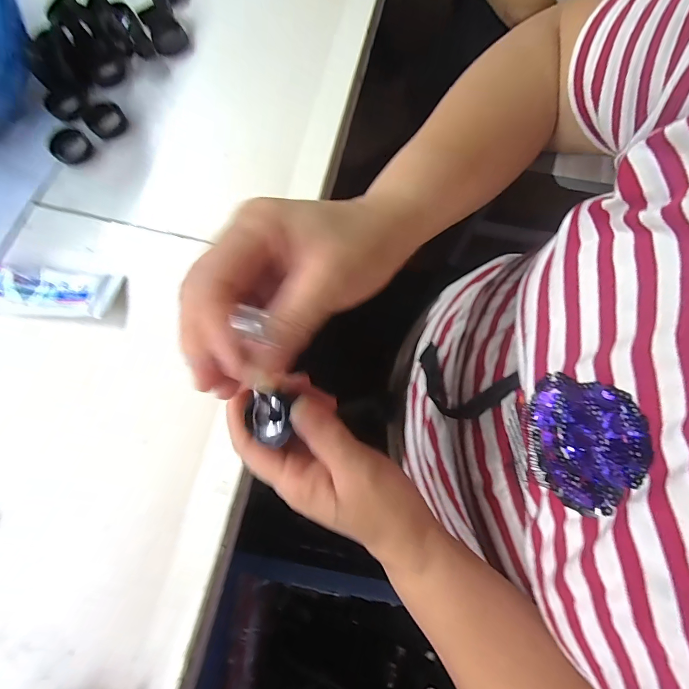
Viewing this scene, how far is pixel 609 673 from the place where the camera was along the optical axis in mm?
169

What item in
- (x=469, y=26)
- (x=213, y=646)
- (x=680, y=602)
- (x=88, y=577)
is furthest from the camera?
(x=469, y=26)

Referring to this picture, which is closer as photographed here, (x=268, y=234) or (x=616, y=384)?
(x=268, y=234)

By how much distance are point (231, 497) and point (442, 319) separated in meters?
0.250

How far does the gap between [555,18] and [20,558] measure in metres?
0.499

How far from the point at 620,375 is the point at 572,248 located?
0.080 m

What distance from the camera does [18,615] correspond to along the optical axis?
0.753 ft

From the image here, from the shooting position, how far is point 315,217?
6.29 inches

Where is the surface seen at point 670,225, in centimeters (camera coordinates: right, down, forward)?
(15.6, -5.7, 17.6)

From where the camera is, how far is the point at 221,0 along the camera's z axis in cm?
32.3

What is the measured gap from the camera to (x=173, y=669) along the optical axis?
22.0cm

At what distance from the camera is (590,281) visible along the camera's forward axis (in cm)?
20.8

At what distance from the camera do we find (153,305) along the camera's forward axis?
0.271m

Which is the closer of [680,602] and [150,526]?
[680,602]

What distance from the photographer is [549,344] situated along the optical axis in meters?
0.215

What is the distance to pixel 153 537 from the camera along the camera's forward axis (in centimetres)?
23.6

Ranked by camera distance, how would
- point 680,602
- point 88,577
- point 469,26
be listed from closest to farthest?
1. point 680,602
2. point 88,577
3. point 469,26

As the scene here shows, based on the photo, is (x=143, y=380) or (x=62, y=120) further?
(x=62, y=120)

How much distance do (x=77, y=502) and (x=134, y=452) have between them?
4.6 centimetres

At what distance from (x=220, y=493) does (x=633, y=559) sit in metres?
0.223

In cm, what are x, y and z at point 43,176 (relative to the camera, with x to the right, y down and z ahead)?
(-23.7, -13.2, 29.0)

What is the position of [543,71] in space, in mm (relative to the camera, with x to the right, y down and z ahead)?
(129, -178, 239)

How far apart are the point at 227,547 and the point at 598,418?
0.765 feet
